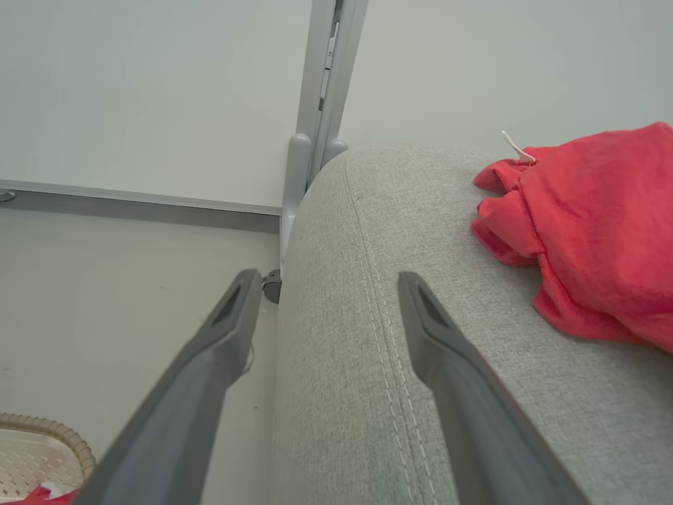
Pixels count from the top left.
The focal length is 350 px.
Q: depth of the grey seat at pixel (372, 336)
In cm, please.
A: Approximately 18.8 centimeters.
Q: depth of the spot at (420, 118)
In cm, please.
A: Approximately 61.9 centimeters.
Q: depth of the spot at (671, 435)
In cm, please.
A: Approximately 13.5 centimeters.
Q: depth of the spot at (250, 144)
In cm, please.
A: Approximately 61.1 centimeters.
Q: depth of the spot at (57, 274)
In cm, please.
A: Approximately 54.9 centimeters.
